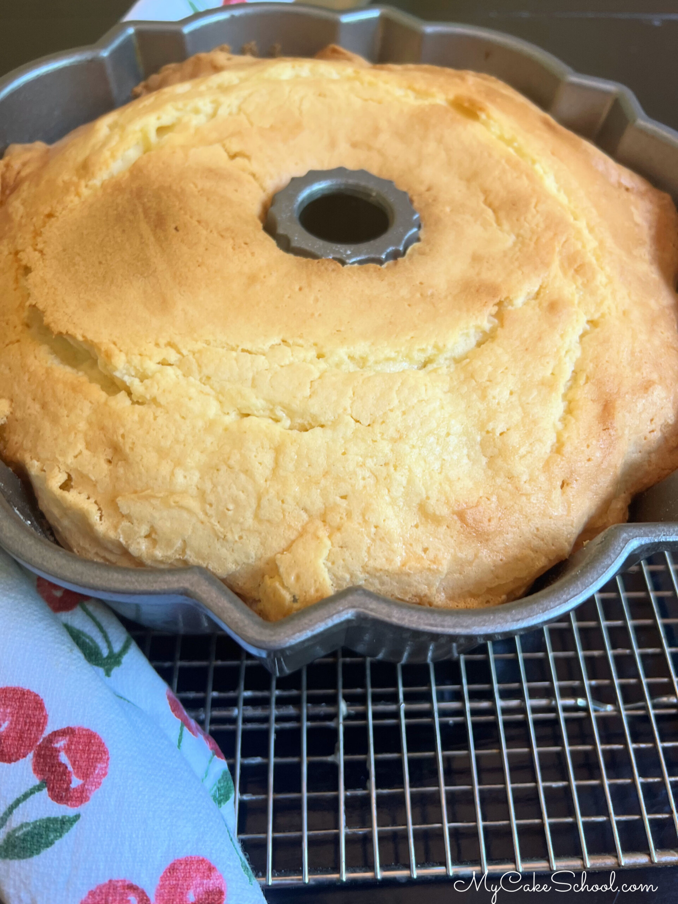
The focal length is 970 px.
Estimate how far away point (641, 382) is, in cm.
31.2
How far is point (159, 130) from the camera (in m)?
0.347
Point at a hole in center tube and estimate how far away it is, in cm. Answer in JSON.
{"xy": [344, 218], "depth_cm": 34.3}
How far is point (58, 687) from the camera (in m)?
0.276
